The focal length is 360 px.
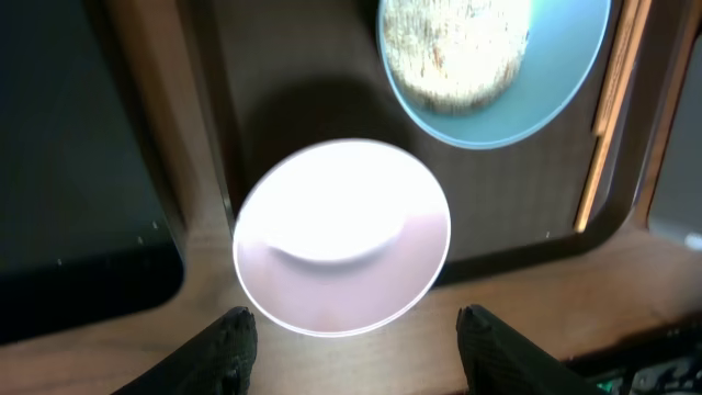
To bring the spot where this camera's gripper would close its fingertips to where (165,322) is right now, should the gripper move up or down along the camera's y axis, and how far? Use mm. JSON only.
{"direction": "down", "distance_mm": 51}

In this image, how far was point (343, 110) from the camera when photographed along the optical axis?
21.2 cm

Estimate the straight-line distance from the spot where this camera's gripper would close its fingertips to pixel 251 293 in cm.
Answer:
11.1

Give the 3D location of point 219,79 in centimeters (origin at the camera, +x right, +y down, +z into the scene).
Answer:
(-7.2, -6.4, 19.1)

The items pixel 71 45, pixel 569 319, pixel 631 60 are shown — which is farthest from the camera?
pixel 569 319

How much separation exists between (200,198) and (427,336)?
0.214m

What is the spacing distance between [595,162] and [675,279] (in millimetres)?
195

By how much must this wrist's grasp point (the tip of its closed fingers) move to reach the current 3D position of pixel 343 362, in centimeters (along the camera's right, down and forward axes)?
(-0.7, 10.2, 19.8)

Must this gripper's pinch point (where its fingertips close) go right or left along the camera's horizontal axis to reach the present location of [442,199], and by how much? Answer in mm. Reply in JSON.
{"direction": "right", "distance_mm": 49}

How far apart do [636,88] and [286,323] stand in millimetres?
286

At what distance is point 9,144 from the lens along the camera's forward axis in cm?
18.1

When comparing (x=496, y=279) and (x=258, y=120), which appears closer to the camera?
(x=258, y=120)

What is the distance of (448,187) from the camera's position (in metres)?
0.249

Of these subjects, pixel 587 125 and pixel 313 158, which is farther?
pixel 587 125

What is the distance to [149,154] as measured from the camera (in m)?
0.194

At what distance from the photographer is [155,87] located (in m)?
0.185

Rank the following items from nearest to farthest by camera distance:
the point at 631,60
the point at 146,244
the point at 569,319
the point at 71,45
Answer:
the point at 71,45
the point at 146,244
the point at 631,60
the point at 569,319

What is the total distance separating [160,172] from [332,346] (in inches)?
7.15

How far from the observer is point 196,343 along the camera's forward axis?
0.071m

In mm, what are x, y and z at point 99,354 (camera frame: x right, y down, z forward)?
(-173, 107, 240)

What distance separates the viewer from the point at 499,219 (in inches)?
10.56

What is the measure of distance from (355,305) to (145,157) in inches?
5.91

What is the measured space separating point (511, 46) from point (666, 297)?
33.2 centimetres

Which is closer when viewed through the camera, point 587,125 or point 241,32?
point 241,32

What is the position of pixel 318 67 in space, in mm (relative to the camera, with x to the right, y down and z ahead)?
(-20, -74, 200)

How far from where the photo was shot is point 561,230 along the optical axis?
28.6 centimetres

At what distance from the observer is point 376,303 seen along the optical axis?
0.225 metres
